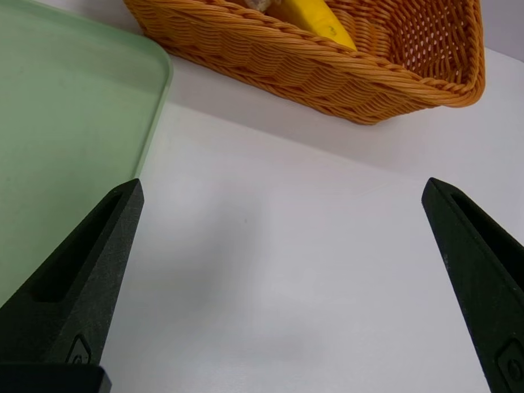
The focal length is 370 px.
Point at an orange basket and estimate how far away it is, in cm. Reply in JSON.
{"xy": [407, 26], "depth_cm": 35.6}
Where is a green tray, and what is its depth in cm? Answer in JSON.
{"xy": [21, 120], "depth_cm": 25.4}
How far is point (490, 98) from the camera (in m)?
0.40
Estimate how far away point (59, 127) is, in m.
0.26
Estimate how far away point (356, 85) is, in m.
0.27
